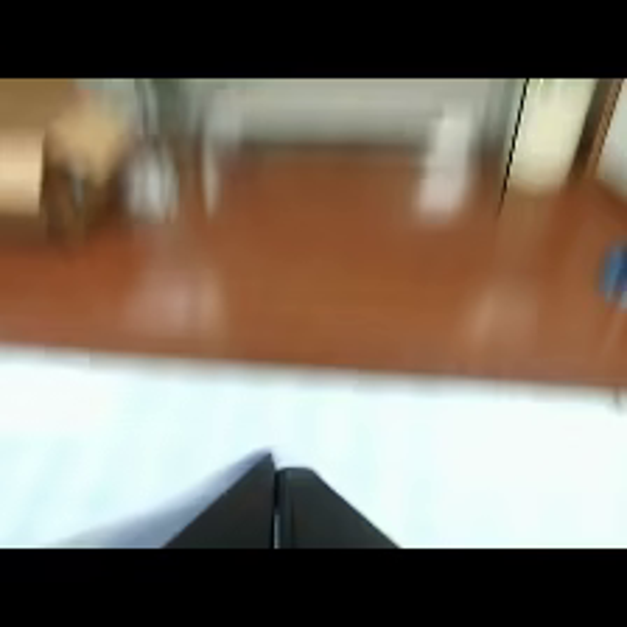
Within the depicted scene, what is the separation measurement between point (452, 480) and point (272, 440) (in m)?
0.224

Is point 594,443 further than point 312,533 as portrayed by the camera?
Yes

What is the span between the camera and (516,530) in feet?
2.350

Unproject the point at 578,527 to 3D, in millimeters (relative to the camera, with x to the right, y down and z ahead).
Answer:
(341, 199, 717)

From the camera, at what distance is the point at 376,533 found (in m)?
0.139

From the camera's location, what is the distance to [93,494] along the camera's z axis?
78.2 cm

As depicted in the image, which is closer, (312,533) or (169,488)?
(312,533)

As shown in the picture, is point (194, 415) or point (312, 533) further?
point (194, 415)

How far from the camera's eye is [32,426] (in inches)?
33.95

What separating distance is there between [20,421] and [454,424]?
22.71 inches

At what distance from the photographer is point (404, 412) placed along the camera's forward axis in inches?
33.09

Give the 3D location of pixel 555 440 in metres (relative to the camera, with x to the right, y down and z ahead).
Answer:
(0.351, 0.114, 0.796)

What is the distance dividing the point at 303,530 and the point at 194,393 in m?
0.745

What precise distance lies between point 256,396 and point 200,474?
0.139 meters

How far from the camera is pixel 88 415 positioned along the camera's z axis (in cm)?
86.9

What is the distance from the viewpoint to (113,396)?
0.891 metres

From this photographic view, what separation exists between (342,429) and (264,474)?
657mm

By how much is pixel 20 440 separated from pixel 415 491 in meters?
0.510

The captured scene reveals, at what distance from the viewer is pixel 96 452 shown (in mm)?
825

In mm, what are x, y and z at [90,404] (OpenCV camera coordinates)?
(-248, 77, 882)

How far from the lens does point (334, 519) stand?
0.477 feet
